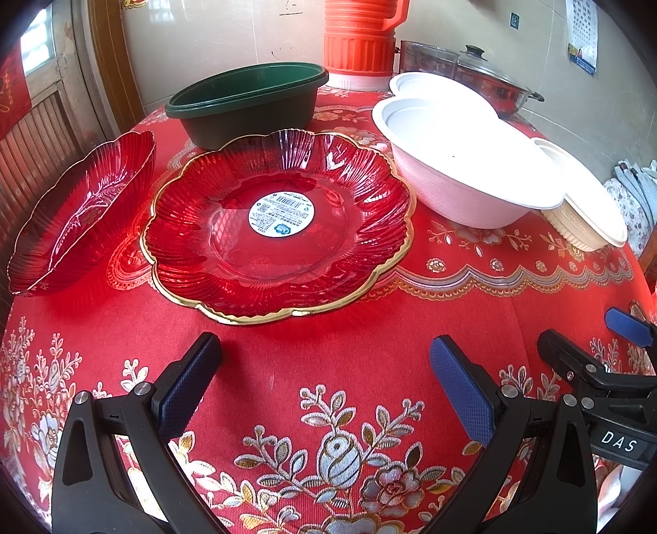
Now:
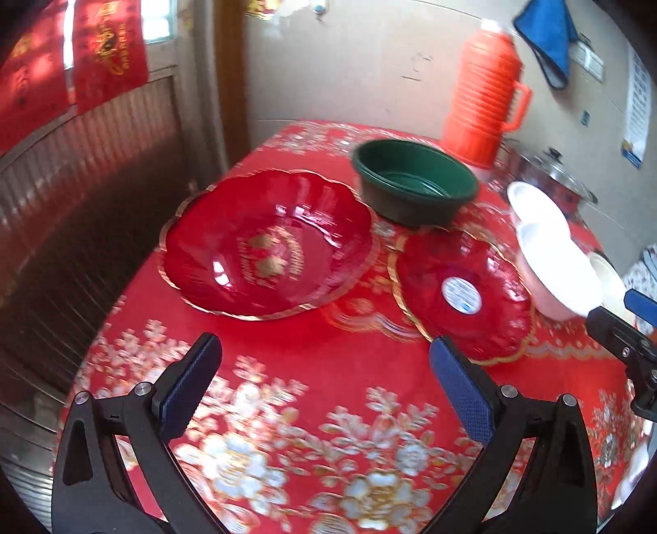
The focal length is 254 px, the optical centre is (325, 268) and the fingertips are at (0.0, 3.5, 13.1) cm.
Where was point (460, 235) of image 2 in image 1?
[283, 135]
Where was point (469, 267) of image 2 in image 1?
[297, 171]
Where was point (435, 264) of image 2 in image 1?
[243, 181]
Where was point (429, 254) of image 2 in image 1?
[230, 171]
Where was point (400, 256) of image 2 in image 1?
[172, 183]
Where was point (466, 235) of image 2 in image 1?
[293, 133]
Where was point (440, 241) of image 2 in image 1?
[251, 151]
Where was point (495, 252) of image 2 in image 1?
[341, 142]
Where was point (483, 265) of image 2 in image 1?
[320, 164]
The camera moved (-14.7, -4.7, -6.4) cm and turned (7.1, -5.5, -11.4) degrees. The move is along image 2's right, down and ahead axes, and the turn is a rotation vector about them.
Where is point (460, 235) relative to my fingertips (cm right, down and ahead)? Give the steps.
Match in image 1: (283, 135)
Lens distortion: too large to triangulate
Depth by eye: about 25.6 cm
Right of the camera: about 15.2 cm
Down from the camera: about -3.8 cm
Offset = (right, down, depth) - fingertips = (15.2, -3.8, 25.6) - (0.0, 3.5, 13.1) = (15.2, -7.3, 12.5) cm
Would closing now pinch that exact spot? no
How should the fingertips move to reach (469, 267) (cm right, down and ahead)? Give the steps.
Match in image 1: (297, 171)
Lens distortion: too large to triangulate
Depth by eye: about 24.7 cm
Right of the camera: about 15.9 cm
Down from the camera: about -0.2 cm
Offset = (right, down, depth) - fingertips = (15.9, -0.2, 24.7) - (0.0, 3.5, 13.1) = (15.9, -3.7, 11.6) cm
Would closing now pinch that exact spot? no
